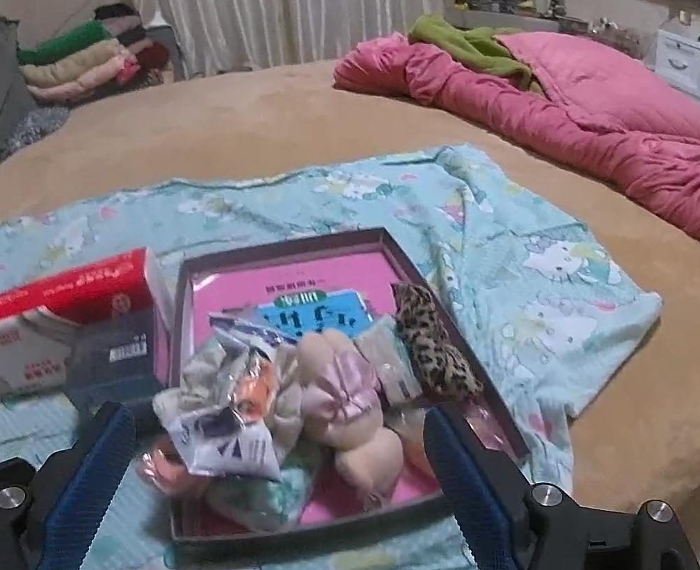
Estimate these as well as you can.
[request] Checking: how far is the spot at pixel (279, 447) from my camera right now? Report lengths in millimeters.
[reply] 229 millimeters
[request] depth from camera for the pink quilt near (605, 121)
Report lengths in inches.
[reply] 25.5 inches
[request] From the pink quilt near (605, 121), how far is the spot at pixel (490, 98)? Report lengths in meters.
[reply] 0.274 meters
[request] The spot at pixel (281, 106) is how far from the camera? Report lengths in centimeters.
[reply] 108.1 centimeters
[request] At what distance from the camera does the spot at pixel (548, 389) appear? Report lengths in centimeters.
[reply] 30.7 centimeters
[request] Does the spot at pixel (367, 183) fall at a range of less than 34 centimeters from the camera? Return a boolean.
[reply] false
